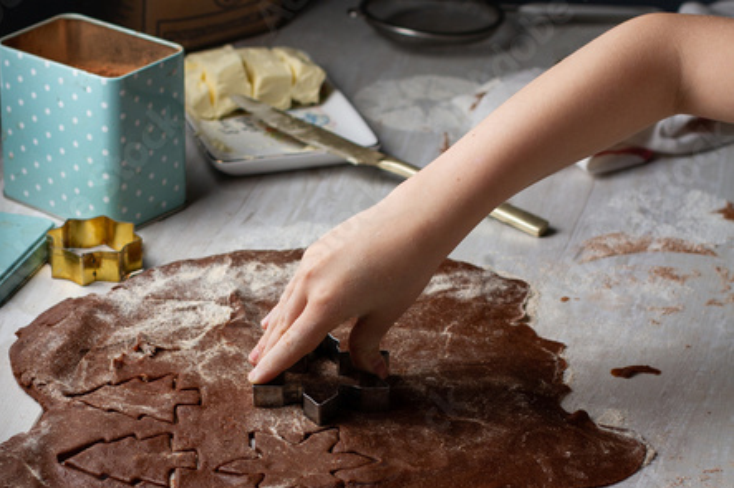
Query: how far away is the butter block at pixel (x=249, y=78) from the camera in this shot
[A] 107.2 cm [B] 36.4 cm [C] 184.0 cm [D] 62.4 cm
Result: A
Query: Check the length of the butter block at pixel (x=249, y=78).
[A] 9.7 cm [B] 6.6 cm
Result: A
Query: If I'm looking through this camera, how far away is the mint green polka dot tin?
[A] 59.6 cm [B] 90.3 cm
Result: B
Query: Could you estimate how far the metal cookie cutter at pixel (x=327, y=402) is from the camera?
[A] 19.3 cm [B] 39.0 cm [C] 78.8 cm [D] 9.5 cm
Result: C
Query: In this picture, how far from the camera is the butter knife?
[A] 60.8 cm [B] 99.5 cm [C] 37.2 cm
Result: B
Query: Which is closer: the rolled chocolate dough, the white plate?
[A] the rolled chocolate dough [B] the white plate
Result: A
